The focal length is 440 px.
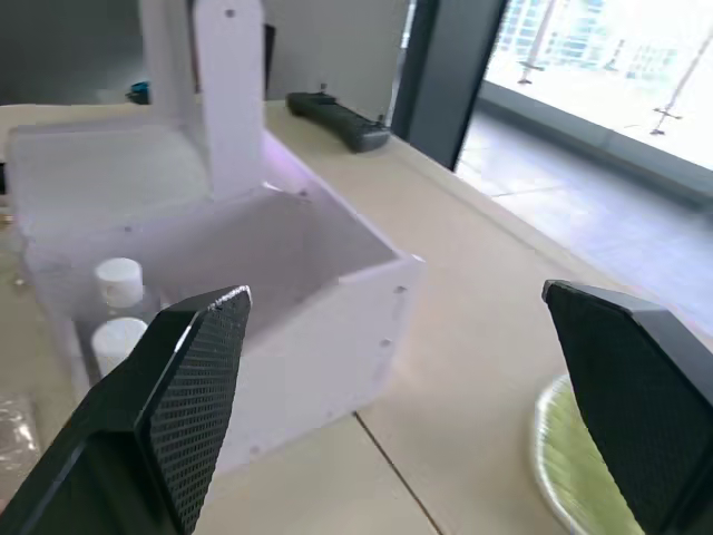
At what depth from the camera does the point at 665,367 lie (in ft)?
0.209

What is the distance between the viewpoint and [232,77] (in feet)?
0.761

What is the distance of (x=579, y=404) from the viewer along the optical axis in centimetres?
8.6

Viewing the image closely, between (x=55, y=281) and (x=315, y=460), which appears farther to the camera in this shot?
(x=315, y=460)

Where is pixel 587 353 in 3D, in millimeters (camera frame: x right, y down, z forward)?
(44, 17, 84)

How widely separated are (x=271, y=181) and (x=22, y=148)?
0.187m

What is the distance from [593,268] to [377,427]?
1.185 ft

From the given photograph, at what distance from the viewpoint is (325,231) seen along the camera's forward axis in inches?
12.54

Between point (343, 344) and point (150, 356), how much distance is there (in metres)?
0.184

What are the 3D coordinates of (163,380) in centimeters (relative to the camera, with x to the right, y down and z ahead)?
(-2.8, 1.7, 6.2)

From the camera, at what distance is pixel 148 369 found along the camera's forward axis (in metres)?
0.064

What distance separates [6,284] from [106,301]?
0.215 metres

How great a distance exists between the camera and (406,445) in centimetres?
30.4

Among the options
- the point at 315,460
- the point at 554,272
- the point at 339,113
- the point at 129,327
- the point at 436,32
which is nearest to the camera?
the point at 129,327

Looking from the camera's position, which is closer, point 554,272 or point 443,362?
point 443,362

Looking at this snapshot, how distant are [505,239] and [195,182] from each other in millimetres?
388

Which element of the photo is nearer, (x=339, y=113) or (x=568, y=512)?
(x=568, y=512)

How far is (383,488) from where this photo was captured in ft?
0.911

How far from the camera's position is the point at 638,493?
0.068 meters

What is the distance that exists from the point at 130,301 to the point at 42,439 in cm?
12.2

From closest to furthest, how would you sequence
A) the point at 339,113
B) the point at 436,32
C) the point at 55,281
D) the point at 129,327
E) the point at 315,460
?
1. the point at 129,327
2. the point at 55,281
3. the point at 315,460
4. the point at 339,113
5. the point at 436,32

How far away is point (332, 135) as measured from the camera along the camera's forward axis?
74.6cm

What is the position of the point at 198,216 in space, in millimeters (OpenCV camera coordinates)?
(-100, -29, 272)
